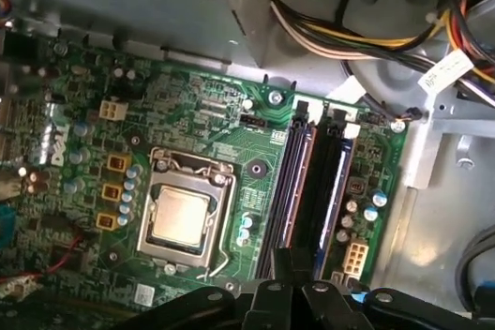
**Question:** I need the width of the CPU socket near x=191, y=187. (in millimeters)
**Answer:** Around 50 mm, I'd say.

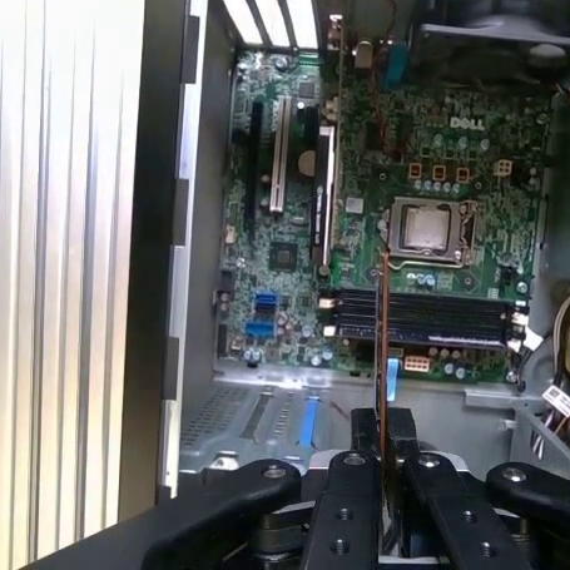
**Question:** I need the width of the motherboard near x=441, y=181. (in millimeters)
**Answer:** Around 243 mm, I'd say.

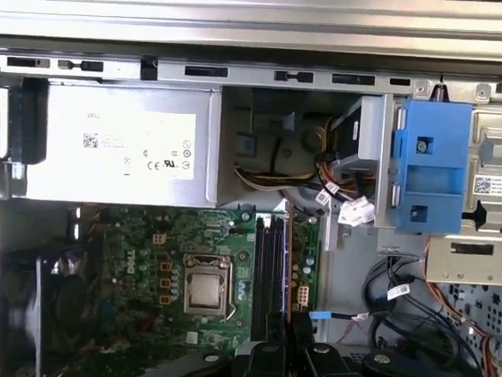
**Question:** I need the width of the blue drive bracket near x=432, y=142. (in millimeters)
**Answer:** Around 42 mm, I'd say.

